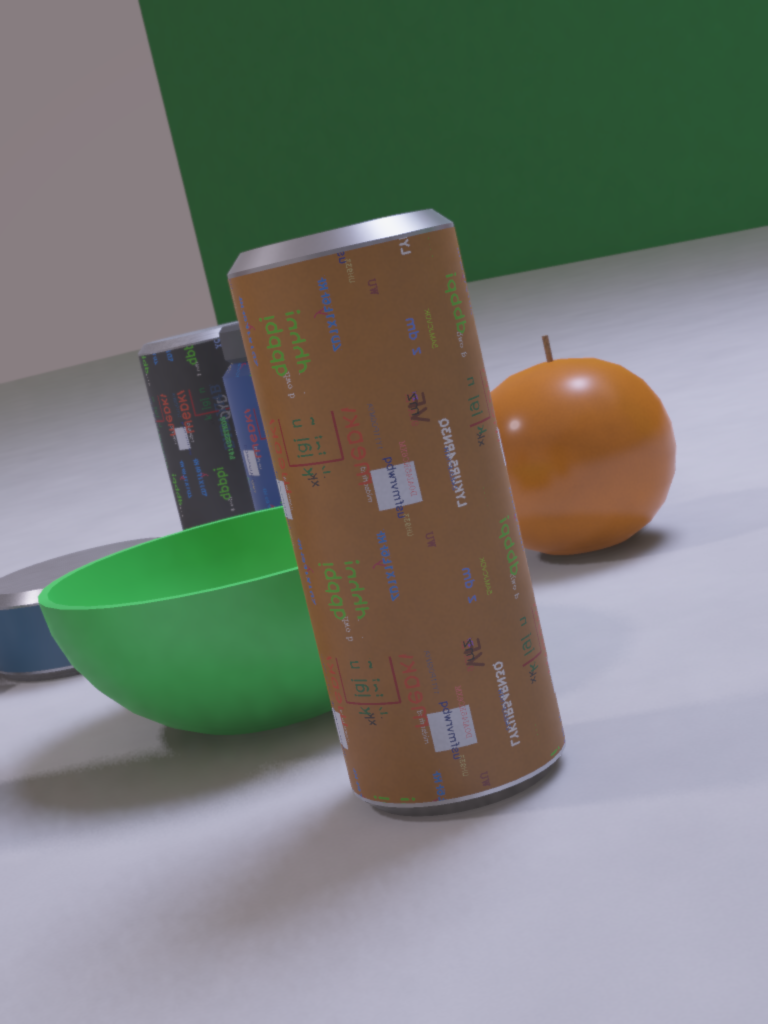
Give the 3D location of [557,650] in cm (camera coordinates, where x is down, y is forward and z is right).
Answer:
(4.2, 46.2, 5.2)

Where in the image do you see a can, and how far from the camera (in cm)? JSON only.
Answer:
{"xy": [400, 512], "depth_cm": 33.4}

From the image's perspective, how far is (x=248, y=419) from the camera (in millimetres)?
608

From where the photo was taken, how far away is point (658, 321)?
155.1 cm

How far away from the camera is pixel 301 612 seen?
412 millimetres

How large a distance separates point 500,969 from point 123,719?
9.86 inches

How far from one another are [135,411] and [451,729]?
1747mm

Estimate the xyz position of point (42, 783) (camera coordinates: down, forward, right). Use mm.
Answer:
(79, 448, -100)

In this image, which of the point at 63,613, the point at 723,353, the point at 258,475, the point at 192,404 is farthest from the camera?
the point at 723,353

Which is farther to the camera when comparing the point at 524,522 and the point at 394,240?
the point at 524,522

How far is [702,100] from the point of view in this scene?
3.437 meters

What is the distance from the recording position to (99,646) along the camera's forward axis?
424 mm

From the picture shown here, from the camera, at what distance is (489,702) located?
1.128 feet

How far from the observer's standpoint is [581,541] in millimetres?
562

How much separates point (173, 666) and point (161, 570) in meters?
0.104

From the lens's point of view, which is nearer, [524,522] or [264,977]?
[264,977]

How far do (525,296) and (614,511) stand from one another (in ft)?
7.259

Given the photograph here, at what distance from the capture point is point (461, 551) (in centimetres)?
33.9
